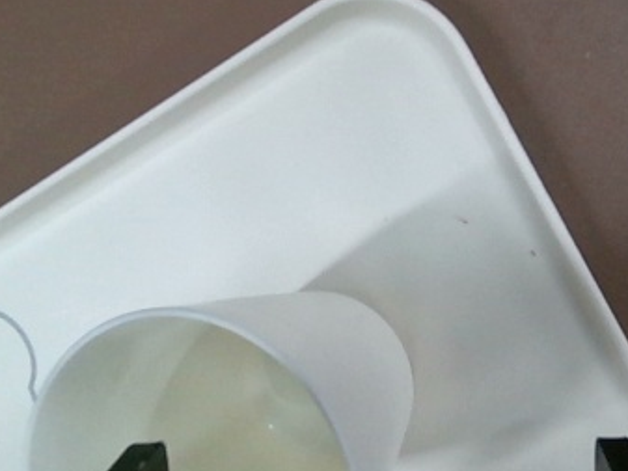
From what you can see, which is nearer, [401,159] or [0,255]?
[401,159]

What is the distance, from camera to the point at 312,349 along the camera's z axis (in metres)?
0.16

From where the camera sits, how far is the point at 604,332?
19.6cm

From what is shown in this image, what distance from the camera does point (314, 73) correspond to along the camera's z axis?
223mm

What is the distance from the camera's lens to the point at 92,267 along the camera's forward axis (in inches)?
10.27

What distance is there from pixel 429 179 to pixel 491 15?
0.170 ft

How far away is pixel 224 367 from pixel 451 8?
125 millimetres

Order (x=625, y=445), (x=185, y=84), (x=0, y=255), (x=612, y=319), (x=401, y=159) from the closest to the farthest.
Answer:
1. (x=625, y=445)
2. (x=612, y=319)
3. (x=401, y=159)
4. (x=185, y=84)
5. (x=0, y=255)

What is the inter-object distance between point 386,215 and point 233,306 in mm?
59

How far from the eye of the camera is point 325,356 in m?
0.17

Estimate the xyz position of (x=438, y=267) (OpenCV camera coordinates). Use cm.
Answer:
(3.7, 0.9, 21.4)

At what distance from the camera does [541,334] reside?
20.4 centimetres

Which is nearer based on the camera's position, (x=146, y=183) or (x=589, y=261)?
(x=589, y=261)

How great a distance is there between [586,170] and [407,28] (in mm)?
67

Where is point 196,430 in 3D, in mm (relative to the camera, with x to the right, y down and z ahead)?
(-31, 54, 210)

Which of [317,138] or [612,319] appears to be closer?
[612,319]

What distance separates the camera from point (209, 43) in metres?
0.24

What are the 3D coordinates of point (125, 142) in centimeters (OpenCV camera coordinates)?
(-5.9, -3.0, 24.2)

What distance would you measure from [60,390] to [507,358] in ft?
0.39

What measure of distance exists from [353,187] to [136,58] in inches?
3.46

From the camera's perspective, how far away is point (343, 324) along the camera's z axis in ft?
0.64

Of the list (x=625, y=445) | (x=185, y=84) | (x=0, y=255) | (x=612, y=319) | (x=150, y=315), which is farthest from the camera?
(x=0, y=255)

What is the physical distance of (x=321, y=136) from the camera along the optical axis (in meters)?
0.22
